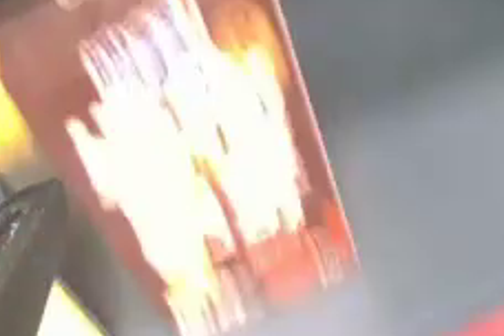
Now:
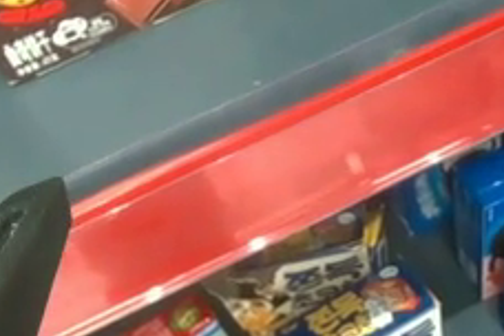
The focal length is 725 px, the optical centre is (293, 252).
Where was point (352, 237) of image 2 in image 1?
out of view
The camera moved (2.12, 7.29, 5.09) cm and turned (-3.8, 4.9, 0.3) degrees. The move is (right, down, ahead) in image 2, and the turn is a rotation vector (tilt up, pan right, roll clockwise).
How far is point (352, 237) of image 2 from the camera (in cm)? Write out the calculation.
Match in image 1: out of view, so can't triangulate
Depth ≈ 51.9 cm
